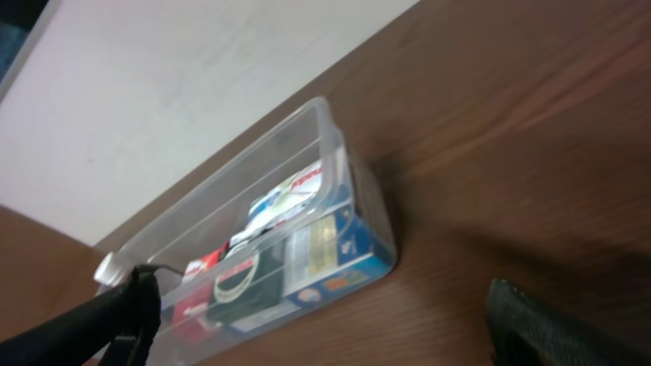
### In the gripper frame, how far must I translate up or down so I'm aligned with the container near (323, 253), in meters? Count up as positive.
-0.088

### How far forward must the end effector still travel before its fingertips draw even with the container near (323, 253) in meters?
0.141

